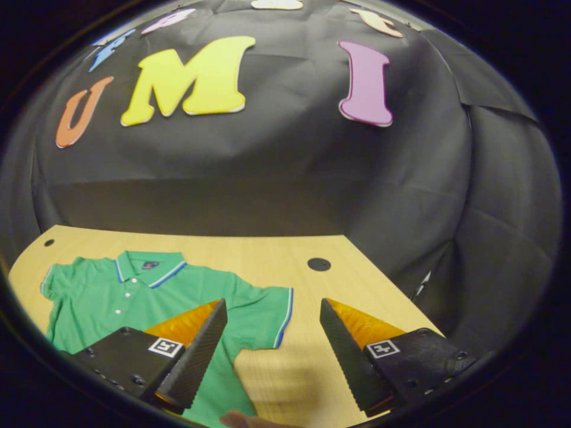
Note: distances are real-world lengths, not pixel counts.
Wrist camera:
<question>What is the distance between point column 353, row 313 and point column 386, row 251, measured point to point? A rough figure will do.</question>
<answer>Approx. 51 cm</answer>
<question>Now determine: point column 238, row 177 or point column 353, row 313, which is farther from the camera?</question>
<answer>Point column 238, row 177</answer>
<question>What's the z-distance of point column 178, row 312 from the camera? A rough figure will do.</question>
<answer>Approx. 22 cm</answer>
